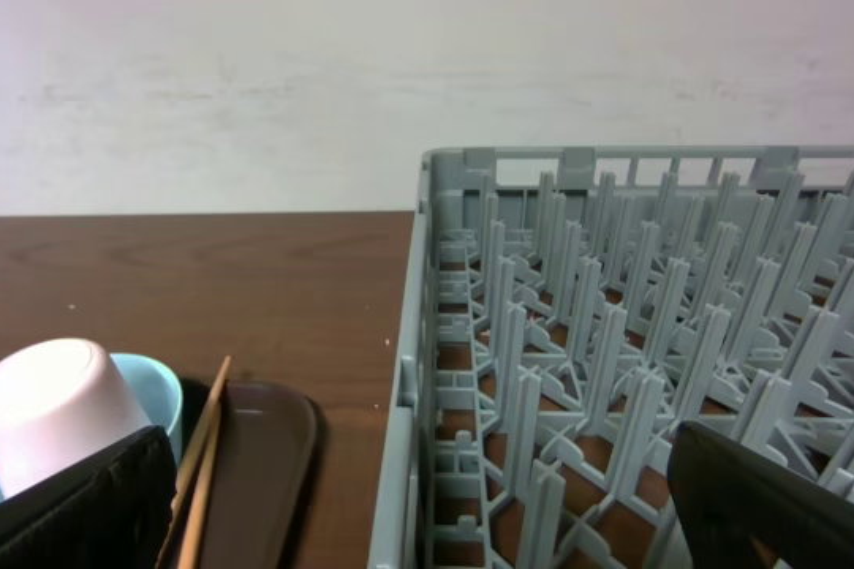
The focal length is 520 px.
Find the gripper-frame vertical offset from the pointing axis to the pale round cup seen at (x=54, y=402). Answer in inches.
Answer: It's 2.9 in down.
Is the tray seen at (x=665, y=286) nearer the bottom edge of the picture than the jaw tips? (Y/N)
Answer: N.
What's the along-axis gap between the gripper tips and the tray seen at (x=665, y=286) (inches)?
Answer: Estimated 8.5 in.
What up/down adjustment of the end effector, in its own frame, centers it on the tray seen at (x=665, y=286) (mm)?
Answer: You'd move 63 mm down.
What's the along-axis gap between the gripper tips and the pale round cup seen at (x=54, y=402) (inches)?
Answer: Estimated 4.4 in.
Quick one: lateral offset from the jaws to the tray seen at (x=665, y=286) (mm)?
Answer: My estimate is 157 mm to the right.
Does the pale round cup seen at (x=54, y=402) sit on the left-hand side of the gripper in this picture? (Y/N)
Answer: Y.
